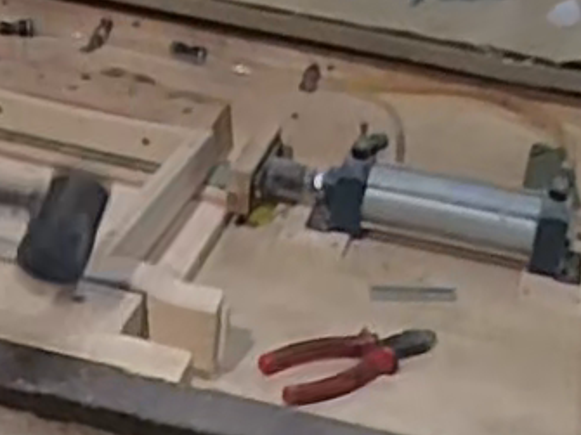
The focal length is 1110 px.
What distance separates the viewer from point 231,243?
40.61 inches

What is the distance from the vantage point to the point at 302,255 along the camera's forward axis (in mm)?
1021

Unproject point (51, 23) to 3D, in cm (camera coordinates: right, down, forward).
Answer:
(-26.1, -21.2, 121.5)

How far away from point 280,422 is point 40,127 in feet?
1.730

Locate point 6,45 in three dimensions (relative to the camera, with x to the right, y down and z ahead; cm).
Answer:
(-30.5, -18.4, 119.3)

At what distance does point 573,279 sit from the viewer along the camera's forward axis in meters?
1.031

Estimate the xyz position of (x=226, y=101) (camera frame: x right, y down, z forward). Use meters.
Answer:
(-0.067, -0.121, 1.162)

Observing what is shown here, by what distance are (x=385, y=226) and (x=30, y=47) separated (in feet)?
1.438

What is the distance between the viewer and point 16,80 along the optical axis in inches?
45.11

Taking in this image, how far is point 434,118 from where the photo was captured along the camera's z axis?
1.137m

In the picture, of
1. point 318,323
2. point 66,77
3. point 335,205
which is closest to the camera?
point 318,323

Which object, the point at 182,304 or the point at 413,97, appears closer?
the point at 182,304

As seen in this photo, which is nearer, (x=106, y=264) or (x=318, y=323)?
(x=106, y=264)

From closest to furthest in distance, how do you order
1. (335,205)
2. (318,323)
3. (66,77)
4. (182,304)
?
(182,304) < (318,323) < (335,205) < (66,77)

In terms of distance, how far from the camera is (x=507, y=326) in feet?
3.192

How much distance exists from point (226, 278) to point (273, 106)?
266 millimetres

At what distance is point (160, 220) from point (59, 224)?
0.231m

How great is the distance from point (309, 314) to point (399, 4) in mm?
415

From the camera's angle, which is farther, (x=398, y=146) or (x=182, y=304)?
(x=398, y=146)

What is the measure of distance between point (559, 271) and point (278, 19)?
0.402 metres

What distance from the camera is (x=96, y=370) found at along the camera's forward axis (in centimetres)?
73.1

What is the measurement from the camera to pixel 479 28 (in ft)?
3.804

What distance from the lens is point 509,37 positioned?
45.00 inches
